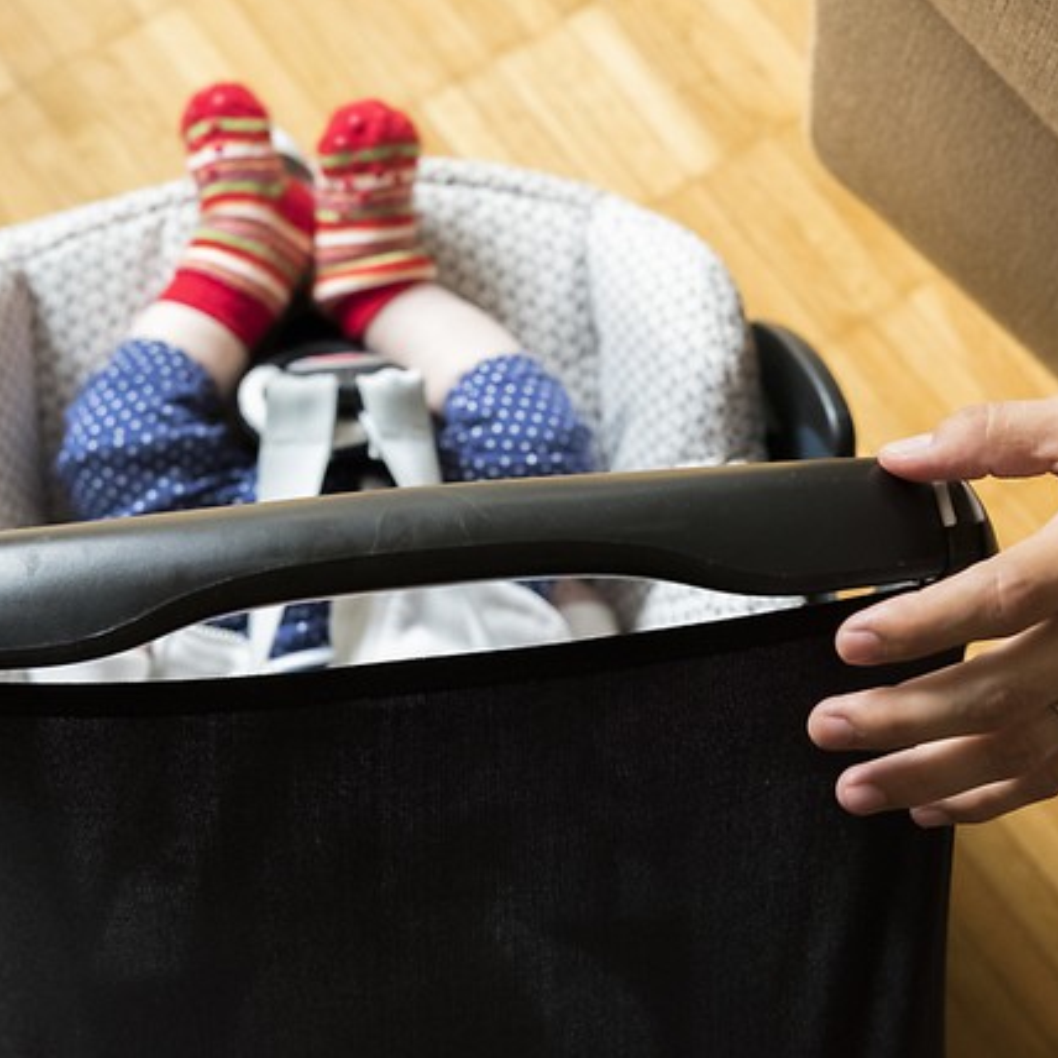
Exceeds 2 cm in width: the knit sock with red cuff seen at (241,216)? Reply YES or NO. YES
